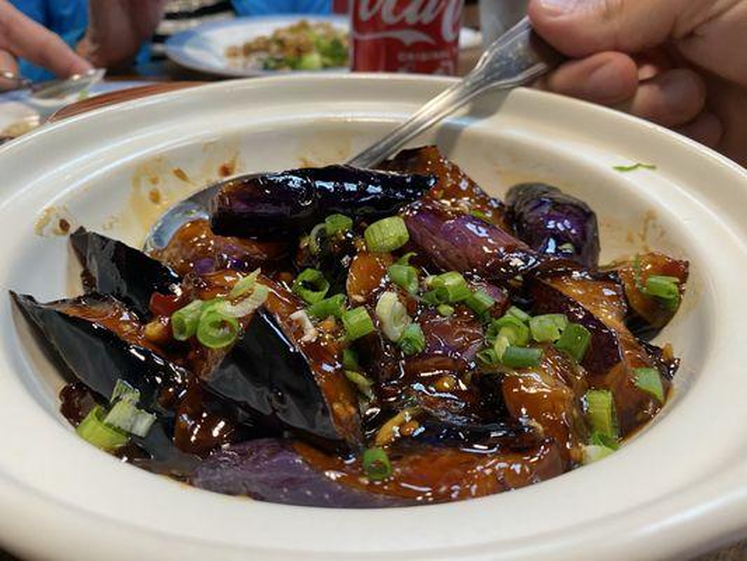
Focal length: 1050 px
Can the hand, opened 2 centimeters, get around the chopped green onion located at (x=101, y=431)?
Yes.

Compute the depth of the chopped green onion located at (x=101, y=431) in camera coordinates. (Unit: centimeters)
The camera is 28.6 centimeters from the chopped green onion located at (x=101, y=431).

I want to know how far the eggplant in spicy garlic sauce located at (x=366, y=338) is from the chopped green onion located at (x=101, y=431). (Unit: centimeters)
Around 7.8 centimeters, point to point.

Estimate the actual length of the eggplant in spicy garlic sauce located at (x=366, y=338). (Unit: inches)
Best guess, 7.2 inches.

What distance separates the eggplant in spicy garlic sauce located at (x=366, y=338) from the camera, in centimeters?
That's 30.5 centimeters.

